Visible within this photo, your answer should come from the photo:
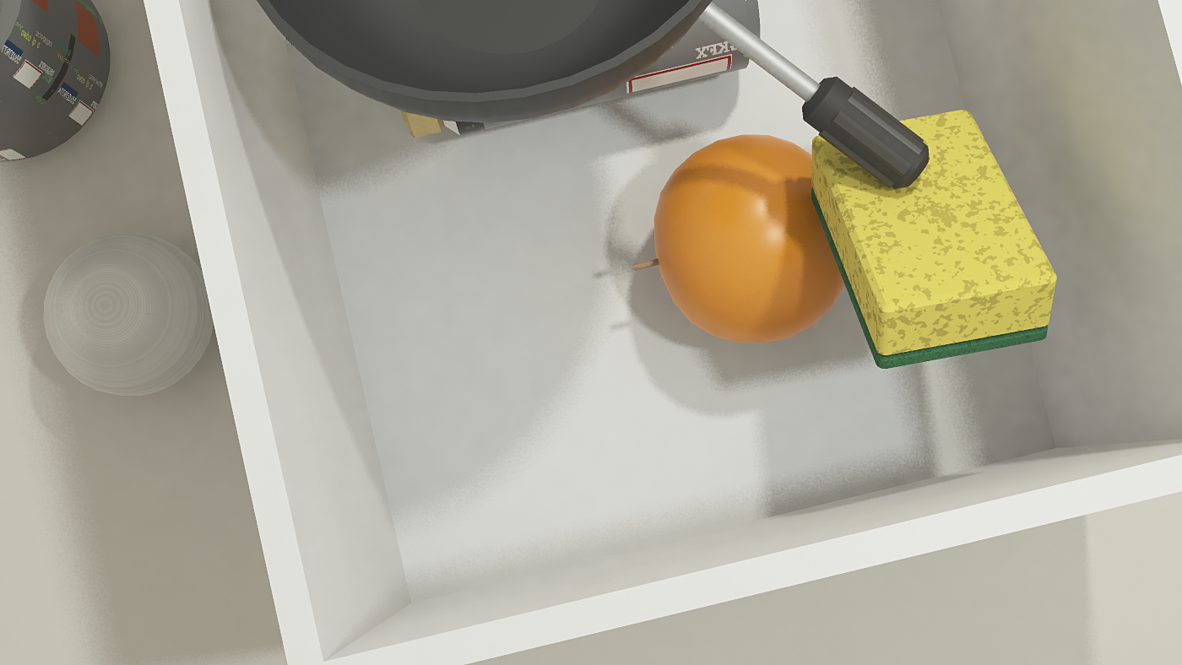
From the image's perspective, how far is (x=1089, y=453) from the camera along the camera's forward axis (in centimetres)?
56.6

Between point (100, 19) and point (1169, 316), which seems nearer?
point (1169, 316)

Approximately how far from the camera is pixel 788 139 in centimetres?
67.9

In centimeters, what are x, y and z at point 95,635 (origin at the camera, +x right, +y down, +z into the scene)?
(-20.8, 12.8, 66.2)

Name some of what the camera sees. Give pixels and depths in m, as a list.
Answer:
- screwdriver (835, 110): 0.536 m
- sponge (935, 249): 0.531 m

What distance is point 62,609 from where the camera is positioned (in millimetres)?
663

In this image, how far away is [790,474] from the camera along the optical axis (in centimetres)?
66.5

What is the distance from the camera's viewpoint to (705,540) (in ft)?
1.969

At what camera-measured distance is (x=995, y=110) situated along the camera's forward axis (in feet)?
2.098

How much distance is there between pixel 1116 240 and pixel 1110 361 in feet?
0.182

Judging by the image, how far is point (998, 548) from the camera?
66.5 centimetres

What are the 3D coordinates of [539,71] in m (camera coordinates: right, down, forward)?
(-0.017, -0.085, 0.514)

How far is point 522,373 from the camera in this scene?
0.669 m

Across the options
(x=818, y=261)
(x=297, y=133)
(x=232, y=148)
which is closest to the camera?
(x=232, y=148)

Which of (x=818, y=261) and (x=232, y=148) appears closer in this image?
(x=232, y=148)

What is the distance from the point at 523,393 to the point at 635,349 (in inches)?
2.02

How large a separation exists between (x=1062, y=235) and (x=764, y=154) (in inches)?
4.58

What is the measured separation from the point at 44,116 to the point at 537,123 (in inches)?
8.00
